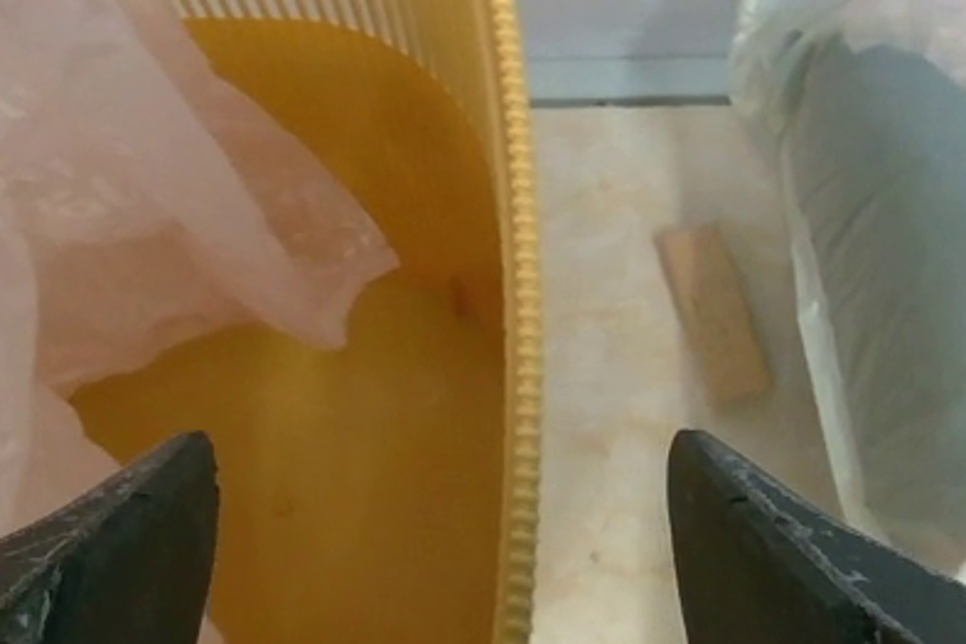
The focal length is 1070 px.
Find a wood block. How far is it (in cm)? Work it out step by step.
Location: (714, 313)
Endpoints: (687, 223), (741, 407)
Size in the image = √((741 - 687)² + (407 - 223)²) = 192 px
True size ≈ 8.2 cm
Distance = focal length · true size / size in the image = 1070 · 8.2 / 192 = 45.7 cm
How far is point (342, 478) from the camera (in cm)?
45.2
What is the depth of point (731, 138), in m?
0.483
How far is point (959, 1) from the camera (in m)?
0.306
